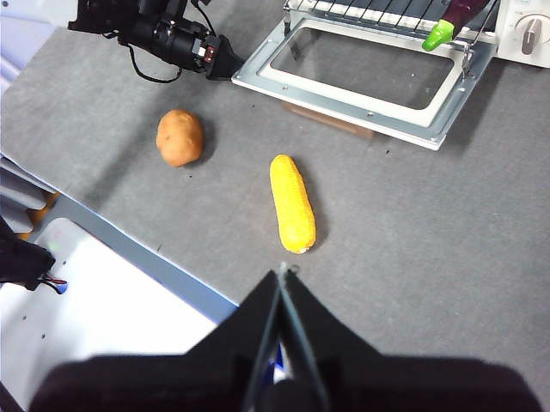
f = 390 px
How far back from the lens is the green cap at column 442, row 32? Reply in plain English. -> Relative to the camera, the green cap at column 442, row 32 sits at a depth of 404mm.
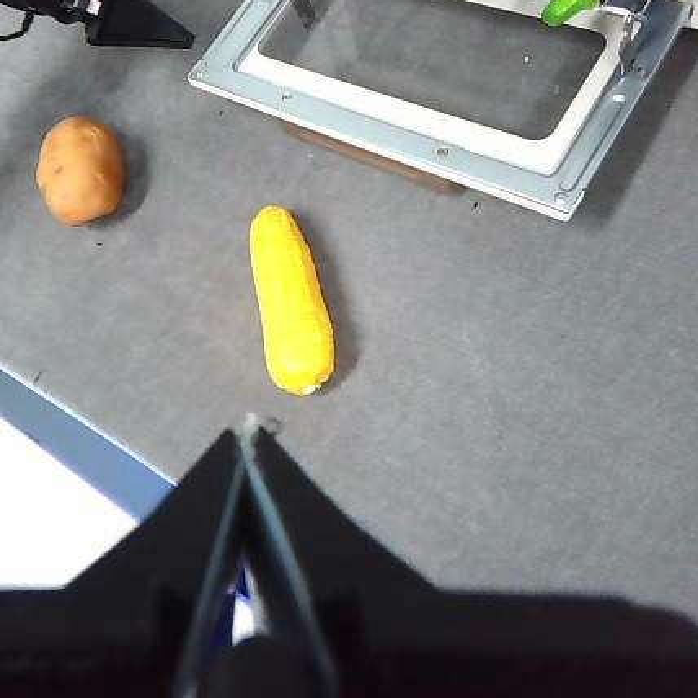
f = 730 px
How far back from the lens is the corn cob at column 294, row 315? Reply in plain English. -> Relative to the camera, the corn cob at column 294, row 315 sits at a depth of 454mm.
